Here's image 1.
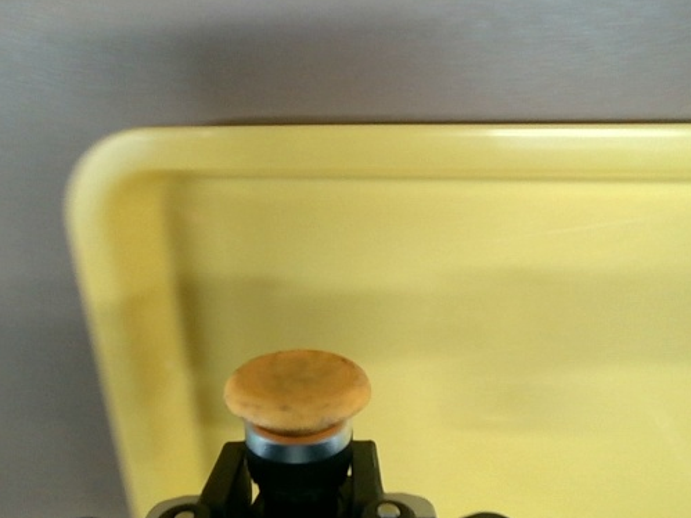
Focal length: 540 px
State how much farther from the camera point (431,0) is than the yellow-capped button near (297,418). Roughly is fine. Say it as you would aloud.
Six centimetres
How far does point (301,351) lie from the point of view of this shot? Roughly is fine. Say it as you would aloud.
Fifteen centimetres
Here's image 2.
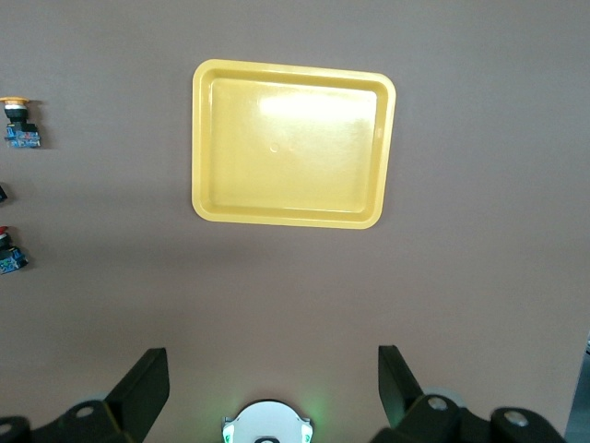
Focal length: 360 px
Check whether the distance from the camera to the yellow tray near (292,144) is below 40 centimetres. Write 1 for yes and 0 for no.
0
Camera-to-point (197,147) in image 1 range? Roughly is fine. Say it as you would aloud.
Eighteen centimetres
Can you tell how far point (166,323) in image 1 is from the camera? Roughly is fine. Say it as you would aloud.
Twenty-four centimetres
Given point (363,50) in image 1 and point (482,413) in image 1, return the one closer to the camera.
Point (363,50) in image 1
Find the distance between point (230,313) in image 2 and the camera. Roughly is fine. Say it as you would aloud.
Sixty-nine centimetres
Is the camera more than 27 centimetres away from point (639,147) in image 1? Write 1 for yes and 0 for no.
0
